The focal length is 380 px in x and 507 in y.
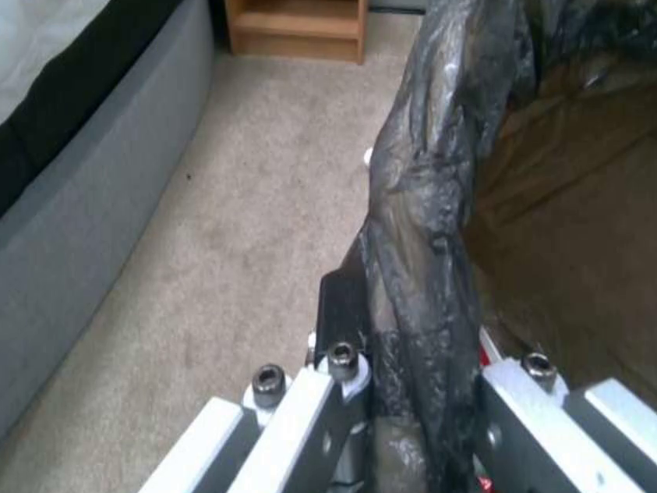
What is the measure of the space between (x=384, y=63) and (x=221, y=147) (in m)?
0.516

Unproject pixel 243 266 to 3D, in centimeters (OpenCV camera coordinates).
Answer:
(-15.7, 2.8, 72.4)

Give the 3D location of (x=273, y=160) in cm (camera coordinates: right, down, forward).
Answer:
(-12.6, -14.8, 89.1)

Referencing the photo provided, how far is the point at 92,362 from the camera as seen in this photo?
0.623 metres

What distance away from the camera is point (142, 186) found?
0.758 m

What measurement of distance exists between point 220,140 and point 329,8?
507mm

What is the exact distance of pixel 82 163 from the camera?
607 millimetres

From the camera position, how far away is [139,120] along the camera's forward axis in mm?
729

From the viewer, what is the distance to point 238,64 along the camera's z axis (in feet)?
3.710

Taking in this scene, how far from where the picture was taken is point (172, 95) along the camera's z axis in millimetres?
839

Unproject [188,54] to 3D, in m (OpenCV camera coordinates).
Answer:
(-0.321, -0.332, 0.899)

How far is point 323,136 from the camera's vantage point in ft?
3.071

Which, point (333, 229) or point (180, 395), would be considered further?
point (333, 229)

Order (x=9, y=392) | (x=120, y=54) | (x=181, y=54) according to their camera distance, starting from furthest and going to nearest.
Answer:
(x=181, y=54), (x=120, y=54), (x=9, y=392)

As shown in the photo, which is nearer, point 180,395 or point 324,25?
point 180,395

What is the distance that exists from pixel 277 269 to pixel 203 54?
0.517 m

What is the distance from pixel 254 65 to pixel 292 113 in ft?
0.751

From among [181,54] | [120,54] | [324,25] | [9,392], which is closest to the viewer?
[9,392]

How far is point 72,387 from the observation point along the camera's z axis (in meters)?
0.600

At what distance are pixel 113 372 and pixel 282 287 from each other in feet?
0.929

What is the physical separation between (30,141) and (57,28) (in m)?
0.120

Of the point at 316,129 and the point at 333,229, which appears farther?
the point at 316,129

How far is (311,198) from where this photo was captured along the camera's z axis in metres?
0.817
